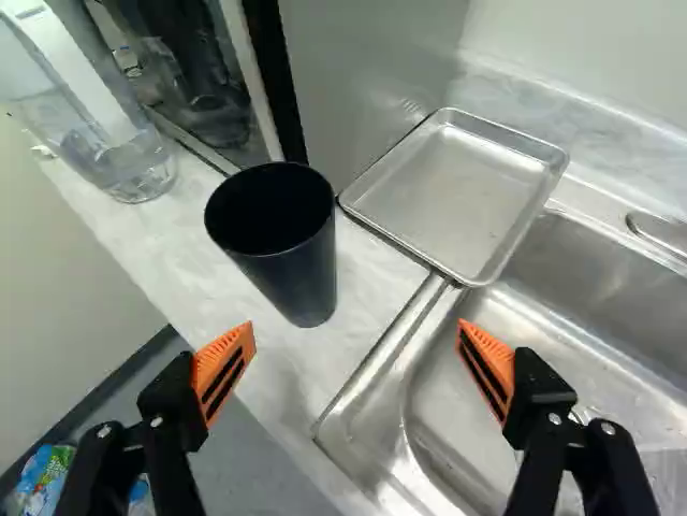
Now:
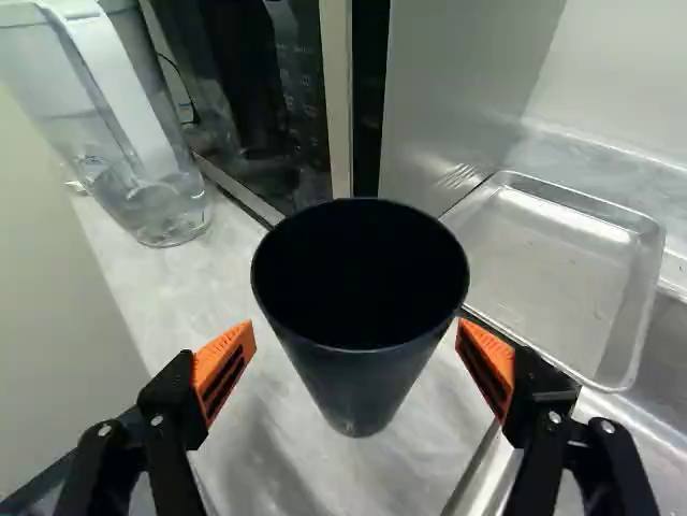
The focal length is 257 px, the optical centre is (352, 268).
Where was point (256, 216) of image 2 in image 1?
[217, 167]
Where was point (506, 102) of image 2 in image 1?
[431, 43]
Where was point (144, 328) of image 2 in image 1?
[139, 270]
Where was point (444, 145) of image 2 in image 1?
[366, 97]
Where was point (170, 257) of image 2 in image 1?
[146, 211]
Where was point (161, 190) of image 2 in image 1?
[125, 150]
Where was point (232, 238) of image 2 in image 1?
[199, 188]
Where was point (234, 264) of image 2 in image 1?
hidden
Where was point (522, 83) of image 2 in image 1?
[448, 21]
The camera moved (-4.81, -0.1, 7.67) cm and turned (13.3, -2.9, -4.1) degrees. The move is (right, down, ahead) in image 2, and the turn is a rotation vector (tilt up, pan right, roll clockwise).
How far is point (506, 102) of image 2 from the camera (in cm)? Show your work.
In image 1: (431, 43)
Lens distortion: small
With the camera's turn undone = (431, 43) rotated by (-13.3, 2.9, 4.1) degrees = (444, 135)
Parallax in x = 444 - 506 = -62 px
Pixels from centre = 444 - 352 = 92 px
Depth = (focal length · move right - pixels from centre · move ahead) / parallax = (257 · (-4.81) - 92 · 7.67) / (-62) = (-1236.17 - 705.64) / (-62) = -1941.81 / (-62) = 31.3 cm
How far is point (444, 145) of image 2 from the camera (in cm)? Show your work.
In image 1: (366, 97)
Lens distortion: small
With the camera's turn undone = (366, 97) rotated by (-13.3, 2.9, 4.1) degrees = (386, 174)
Parallax in x = 386 - 444 = -58 px
Pixels from centre = 386 - 352 = 34 px
Depth = (focal length · move right - pixels from centre · move ahead) / parallax = (257 · (-4.81) - 34 · 7.67) / (-58) = (-1236.17 - 260.78) / (-58) = -1496.95 / (-58) = 25.8 cm
